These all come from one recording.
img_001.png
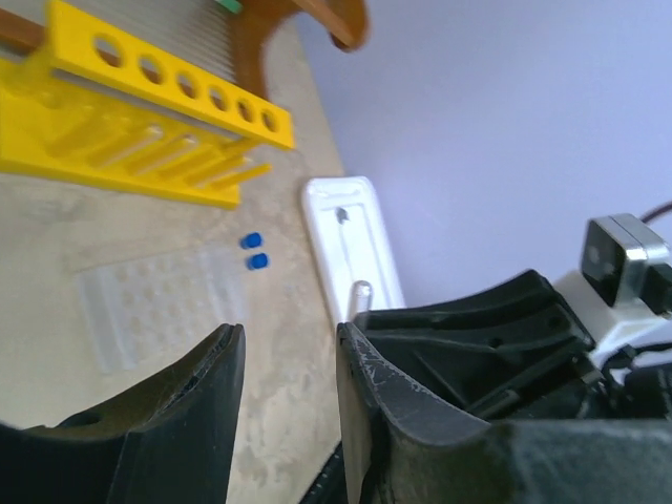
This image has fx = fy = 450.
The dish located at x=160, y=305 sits 374 millimetres from the camera.
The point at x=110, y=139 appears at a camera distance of 327 millimetres.
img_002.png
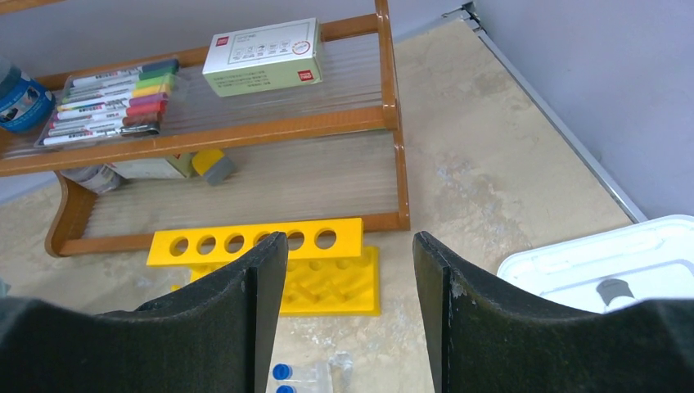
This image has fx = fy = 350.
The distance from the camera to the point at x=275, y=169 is 499 millimetres.
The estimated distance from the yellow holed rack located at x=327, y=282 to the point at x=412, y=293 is 93 millimetres.
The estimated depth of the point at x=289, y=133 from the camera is 317 millimetres.
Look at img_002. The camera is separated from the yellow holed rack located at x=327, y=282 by 395 millimetres.
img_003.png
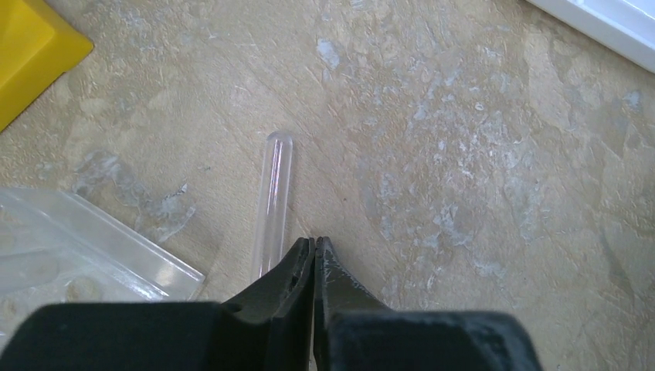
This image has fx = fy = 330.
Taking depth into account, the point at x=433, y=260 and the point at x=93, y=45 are 192 millimetres apart.
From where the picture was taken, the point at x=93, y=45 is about 159 millimetres away.
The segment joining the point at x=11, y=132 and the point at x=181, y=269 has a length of 104 millimetres.
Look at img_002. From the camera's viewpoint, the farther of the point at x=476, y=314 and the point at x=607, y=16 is the point at x=607, y=16.
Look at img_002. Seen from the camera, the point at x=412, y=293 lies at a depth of 386 millimetres.
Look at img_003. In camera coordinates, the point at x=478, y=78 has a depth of 160 millimetres.
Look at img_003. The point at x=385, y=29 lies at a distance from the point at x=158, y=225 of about 142 millimetres.
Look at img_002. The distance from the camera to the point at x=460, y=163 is 448 millimetres.
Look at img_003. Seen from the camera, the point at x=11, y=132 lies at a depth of 156 millimetres.
